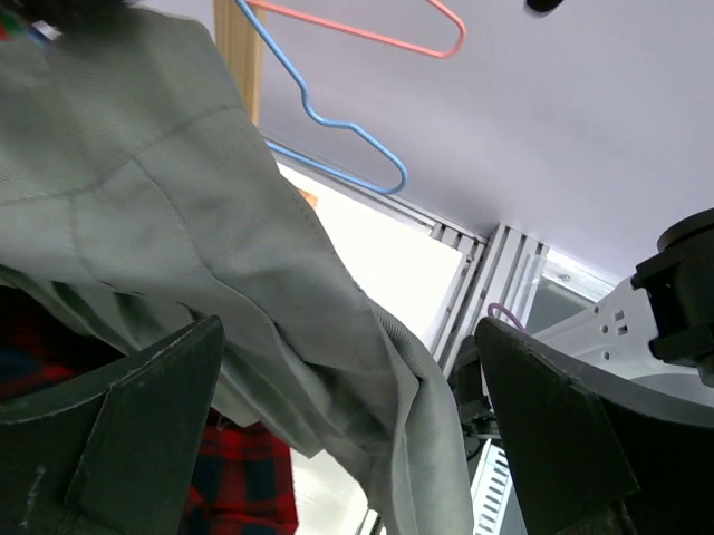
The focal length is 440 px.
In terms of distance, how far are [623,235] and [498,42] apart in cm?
33.7

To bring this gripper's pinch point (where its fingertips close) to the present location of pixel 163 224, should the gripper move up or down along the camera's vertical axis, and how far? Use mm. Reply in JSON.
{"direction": "up", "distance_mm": 38}

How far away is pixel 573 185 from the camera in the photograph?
1.948 ft

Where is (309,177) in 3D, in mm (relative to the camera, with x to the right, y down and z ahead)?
(-81, -156, 722)

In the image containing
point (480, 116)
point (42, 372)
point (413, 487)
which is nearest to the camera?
point (413, 487)

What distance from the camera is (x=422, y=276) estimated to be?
653mm

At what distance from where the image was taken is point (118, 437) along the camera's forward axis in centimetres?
8.1

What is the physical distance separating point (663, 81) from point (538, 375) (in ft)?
1.619

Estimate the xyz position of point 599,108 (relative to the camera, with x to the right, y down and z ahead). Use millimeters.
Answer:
(278, -188, 497)

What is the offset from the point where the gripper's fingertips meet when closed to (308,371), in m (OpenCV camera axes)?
(-0.021, 0.027, 0.053)

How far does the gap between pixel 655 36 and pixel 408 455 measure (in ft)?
1.538

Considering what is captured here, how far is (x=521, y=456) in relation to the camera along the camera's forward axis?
4.48 inches

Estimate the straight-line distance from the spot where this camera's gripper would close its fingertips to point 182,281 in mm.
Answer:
75

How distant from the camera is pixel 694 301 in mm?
247

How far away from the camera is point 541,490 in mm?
102

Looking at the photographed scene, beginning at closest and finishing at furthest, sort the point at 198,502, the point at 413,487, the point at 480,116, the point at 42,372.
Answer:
the point at 413,487, the point at 42,372, the point at 198,502, the point at 480,116

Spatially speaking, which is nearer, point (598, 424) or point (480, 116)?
point (598, 424)

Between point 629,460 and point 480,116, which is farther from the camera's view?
point 480,116

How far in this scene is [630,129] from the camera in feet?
1.648

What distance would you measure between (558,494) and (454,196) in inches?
25.44

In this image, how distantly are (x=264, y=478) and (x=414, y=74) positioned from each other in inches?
20.77

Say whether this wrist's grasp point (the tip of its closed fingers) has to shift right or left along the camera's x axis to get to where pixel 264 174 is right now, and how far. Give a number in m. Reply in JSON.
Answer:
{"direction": "left", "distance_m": 0.035}

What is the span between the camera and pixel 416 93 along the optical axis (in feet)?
1.924

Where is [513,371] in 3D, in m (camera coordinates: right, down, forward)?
(0.042, 0.027, 0.119)

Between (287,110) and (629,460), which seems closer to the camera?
(629,460)

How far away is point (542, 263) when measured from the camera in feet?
2.270
